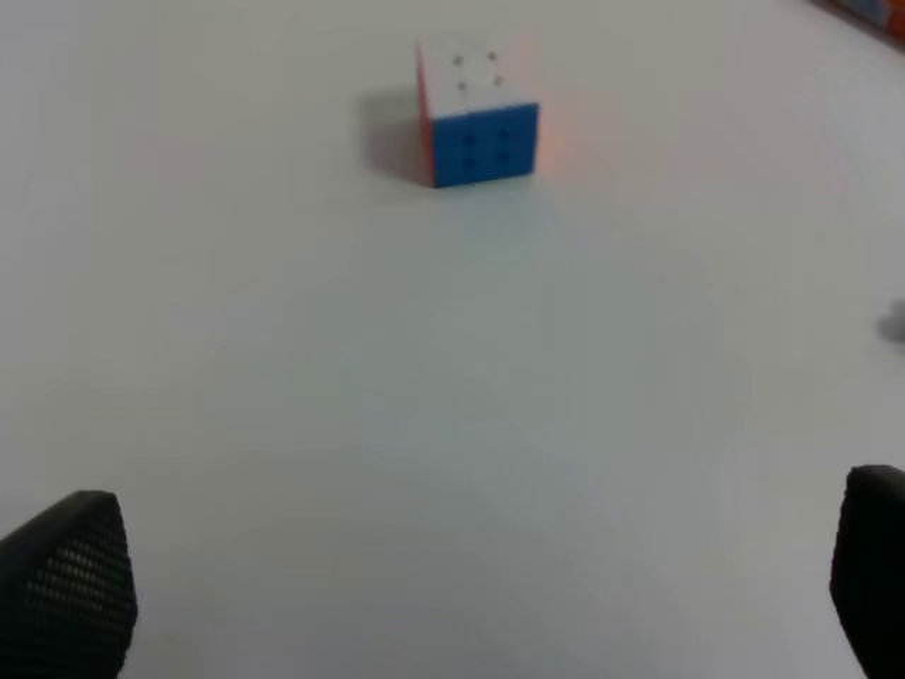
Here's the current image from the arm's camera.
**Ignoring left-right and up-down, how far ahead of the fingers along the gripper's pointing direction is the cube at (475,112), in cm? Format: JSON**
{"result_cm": 33}

